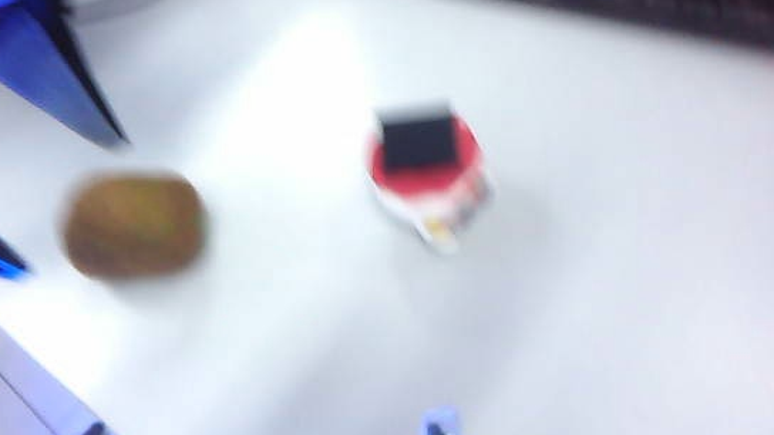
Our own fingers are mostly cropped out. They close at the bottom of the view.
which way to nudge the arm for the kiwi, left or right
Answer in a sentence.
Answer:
To reach the kiwi, the hand has to go left.
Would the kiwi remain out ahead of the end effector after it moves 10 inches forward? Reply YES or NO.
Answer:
NO.
